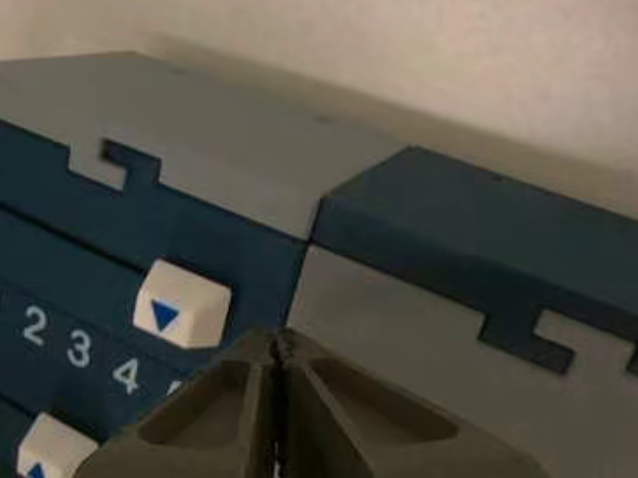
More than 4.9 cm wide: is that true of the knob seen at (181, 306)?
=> no
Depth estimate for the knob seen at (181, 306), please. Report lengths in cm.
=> roughly 15.7 cm
